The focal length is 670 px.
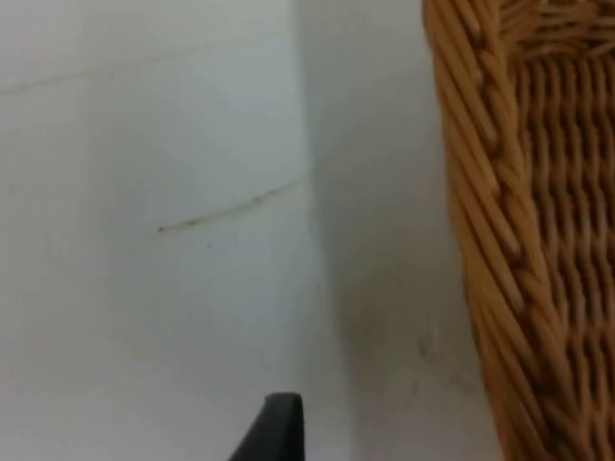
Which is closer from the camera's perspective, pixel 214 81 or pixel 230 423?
pixel 230 423

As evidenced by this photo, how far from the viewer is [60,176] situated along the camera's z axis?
0.618 feet

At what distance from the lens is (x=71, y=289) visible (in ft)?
0.59

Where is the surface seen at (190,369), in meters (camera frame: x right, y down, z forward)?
(-0.031, 0.038, 0.180)

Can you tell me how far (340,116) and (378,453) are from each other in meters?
0.10

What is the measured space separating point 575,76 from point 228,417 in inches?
6.02

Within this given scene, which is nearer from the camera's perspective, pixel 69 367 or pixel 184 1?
pixel 69 367

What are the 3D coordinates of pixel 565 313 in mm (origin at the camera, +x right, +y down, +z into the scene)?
(77, 25, 199)

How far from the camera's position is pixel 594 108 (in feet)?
0.71

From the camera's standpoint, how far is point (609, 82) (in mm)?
221

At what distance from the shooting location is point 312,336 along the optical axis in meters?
0.19

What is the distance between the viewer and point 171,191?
0.19 m

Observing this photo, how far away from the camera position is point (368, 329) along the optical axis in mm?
191

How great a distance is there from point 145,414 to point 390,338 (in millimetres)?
70

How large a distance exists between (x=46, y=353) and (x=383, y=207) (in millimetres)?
102

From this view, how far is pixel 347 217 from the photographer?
0.654 ft

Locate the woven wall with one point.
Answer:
(494, 251)

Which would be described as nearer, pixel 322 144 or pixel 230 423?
pixel 230 423
